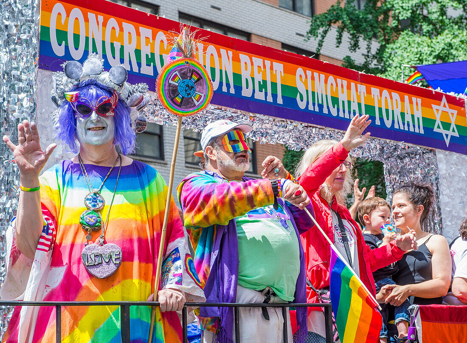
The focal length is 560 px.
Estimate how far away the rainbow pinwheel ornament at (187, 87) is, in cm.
268.6
